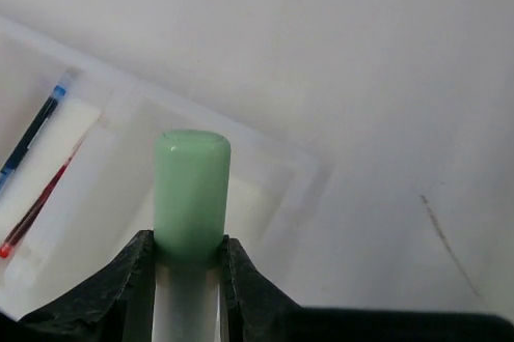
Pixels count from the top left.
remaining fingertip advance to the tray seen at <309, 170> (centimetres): 7
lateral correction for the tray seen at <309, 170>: right
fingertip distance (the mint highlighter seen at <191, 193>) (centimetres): 3
